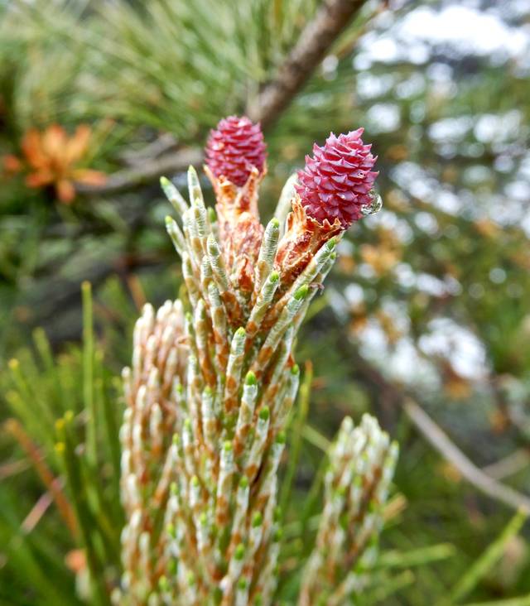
Q1. From this photo, how wide is the pink pine cone at (x=338, y=179)? Tell me briefly.
A1. Around 8 mm across.

Q2. Estimate the physical length of the pink pine cone at (x=338, y=179) from the picture. Tell me briefly.
A2. 12 mm end to end.

Q3. What's the z-distance of the young pine growth at (x=239, y=388) from the camera? Tell me briefly.
A3. Maybe 120 mm.

Q4. Estimate how far from the lens the pink pine cone at (x=338, y=179) is. Tell me briefly.
A4. Depth: 107 mm.

